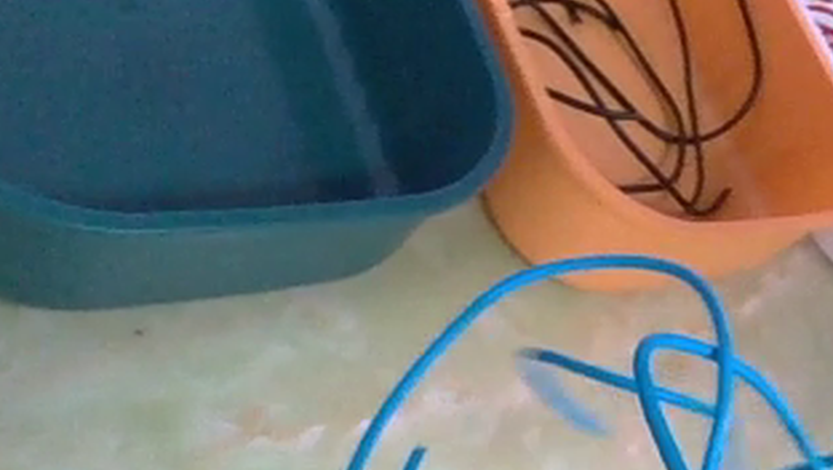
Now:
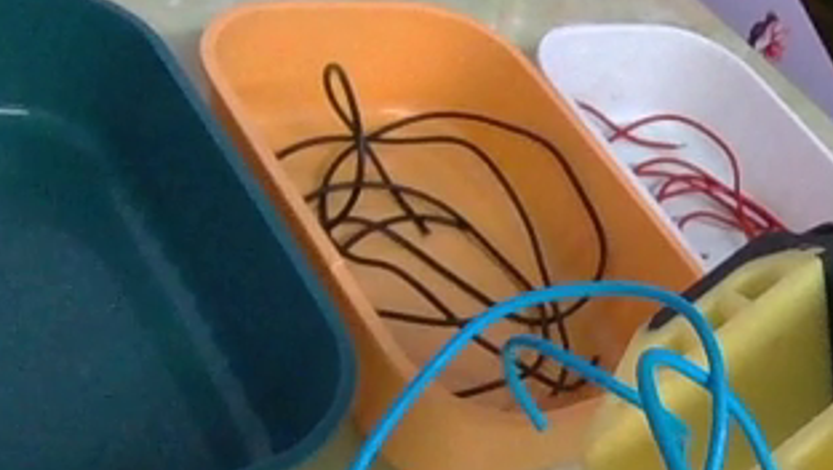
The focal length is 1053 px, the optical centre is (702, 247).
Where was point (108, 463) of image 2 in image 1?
[233, 170]
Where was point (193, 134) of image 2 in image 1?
out of view
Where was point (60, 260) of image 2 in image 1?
out of view
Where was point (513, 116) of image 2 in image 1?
out of view
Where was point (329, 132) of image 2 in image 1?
out of view
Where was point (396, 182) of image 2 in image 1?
out of view
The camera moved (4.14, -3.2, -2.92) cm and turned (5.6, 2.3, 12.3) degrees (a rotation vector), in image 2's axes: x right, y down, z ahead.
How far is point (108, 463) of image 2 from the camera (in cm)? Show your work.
Same point in image 1: (233, 170)
Lens distortion: small
Corrected for the turn = (233, 170) rotated by (-5.6, -2.3, -12.3) degrees = (186, 380)
Parallax in y = 380 - 463 = -83 px
Pixels from centre = 380 - 247 = 133 px
Depth = (focal length × move down - pixels from centre × move ahead) / parallax = (1053 × (-3.2) - 133 × (-2.92)) / (-83) = (-3369.6 - (-388.36)) / (-83) = -2981.24 / (-83) = 35.9 cm
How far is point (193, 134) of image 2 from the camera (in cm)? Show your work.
Same point in image 1: out of view, so can't triangulate
Depth by eye ≈ 40.0 cm
